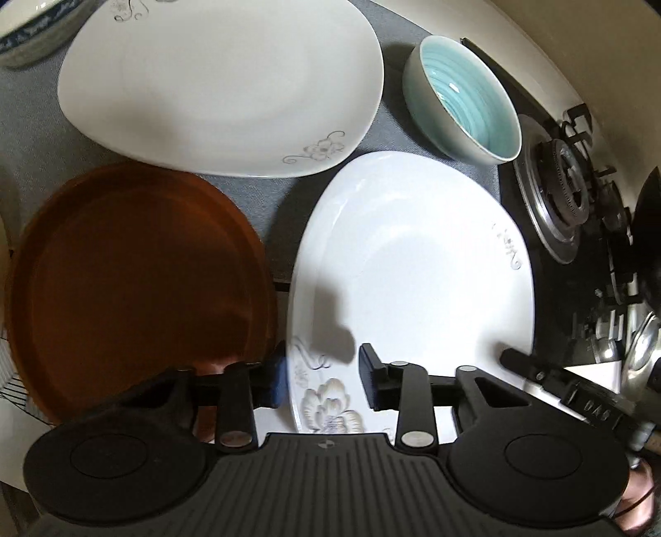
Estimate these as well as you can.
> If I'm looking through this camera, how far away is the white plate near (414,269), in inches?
~6.5 in.
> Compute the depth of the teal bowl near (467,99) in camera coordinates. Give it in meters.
~0.205 m.
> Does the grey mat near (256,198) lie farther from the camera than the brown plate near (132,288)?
Yes.
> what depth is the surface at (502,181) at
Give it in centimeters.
~23.5 cm.
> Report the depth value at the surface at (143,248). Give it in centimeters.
~11.8 cm.
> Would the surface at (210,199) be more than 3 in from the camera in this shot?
Yes.
